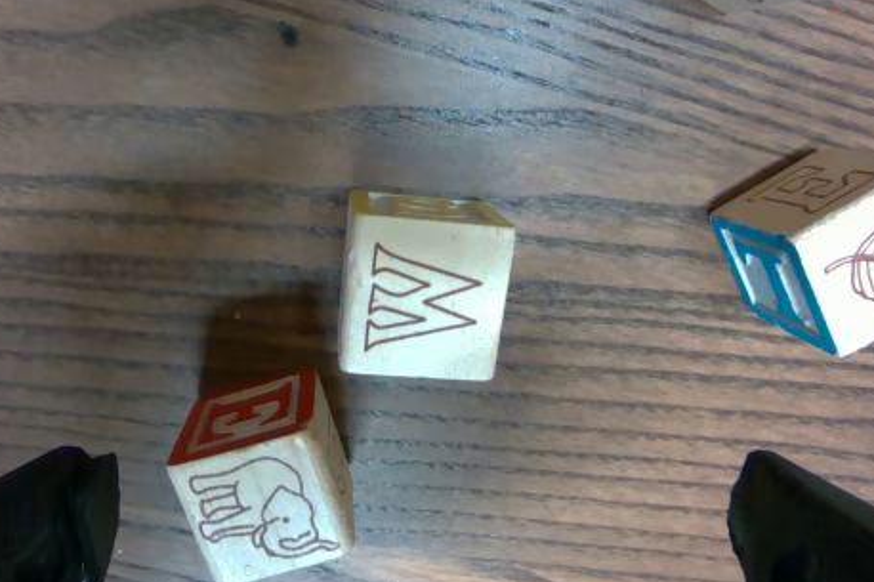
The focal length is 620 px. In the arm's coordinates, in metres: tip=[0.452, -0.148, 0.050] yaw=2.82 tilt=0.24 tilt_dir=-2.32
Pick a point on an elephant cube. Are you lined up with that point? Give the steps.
Elephant cube: pixel (262, 483)
Spot straight below the gripper: (374, 354)
Error right in the image ≈ -0.024 m
Error up in the image ≈ -0.014 m
Image right, in the arm's axes = (cos(yaw), sin(yaw)) = (cos(2.82), sin(2.82)) = (-0.949, 0.316)
Image up, in the arm's axes = (-sin(yaw), cos(yaw)) = (-0.316, -0.949)
Move = error right · image right + error up · image up = -0.024 · (-0.949, 0.316) + (-0.014) · (-0.316, -0.949) = (0.027, 0.006) m
Target = tip + move = (0.452, -0.148) + (0.027, 0.006) = (0.479, -0.142) m
Distance to move = √(0.027² + 0.006²) = 0.028 m
Lined up (within 0.02 m)? 0.028 ≥ 0.02, so no
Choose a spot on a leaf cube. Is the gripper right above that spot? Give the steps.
Leaf cube: pixel (838, 250)
Spot straight below the gripper: (374, 354)
Error right in the image ≈ 0.088 m
Error up in the image ≈ 0.031 m
Image right, in the arm's axes = (cos(yaw), sin(yaw)) = (cos(2.82), sin(2.82)) = (-0.949, 0.316)
Image up, in the arm's axes = (-sin(yaw), cos(yaw)) = (-0.316, -0.949)
Move = error right · image right + error up · image up = 0.088 · (-0.949, 0.316) + 0.031 · (-0.316, -0.949) = (-0.093, -0.002) m
Target = tip + move = (0.452, -0.148) + (-0.093, -0.002) = (0.359, -0.150) m
Distance to move = √((-0.093)² + (-0.002)²) = 0.093 m
Lined up (within 0.02 m)? 0.093 ≥ 0.02, so no
